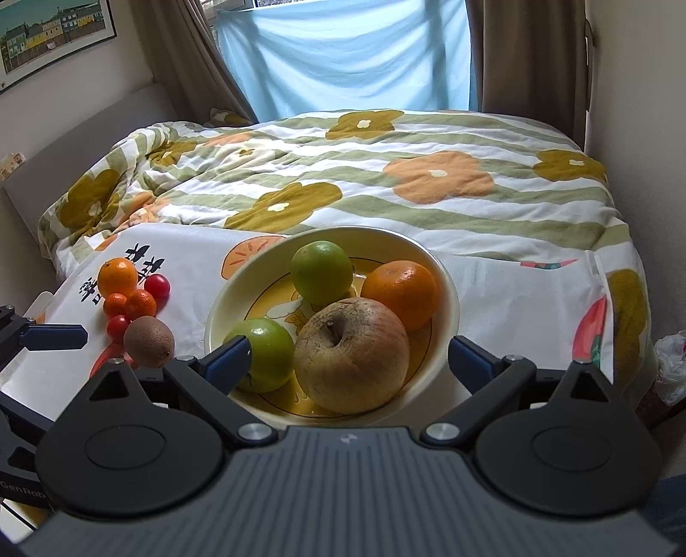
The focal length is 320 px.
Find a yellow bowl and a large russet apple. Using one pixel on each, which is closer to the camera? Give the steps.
Yellow bowl: at (260, 288), depth ≈ 30.0 cm
Large russet apple: at (351, 360), depth ≈ 16.4 cm
Comparison: 16.4 < 30.0
Answer: large russet apple
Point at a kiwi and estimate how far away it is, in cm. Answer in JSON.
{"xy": [148, 339], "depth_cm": 24.7}
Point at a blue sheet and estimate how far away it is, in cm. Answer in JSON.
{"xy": [315, 55], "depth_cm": 134.4}
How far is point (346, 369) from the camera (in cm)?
16.3
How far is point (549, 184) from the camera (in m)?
0.659
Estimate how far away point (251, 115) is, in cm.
164.3
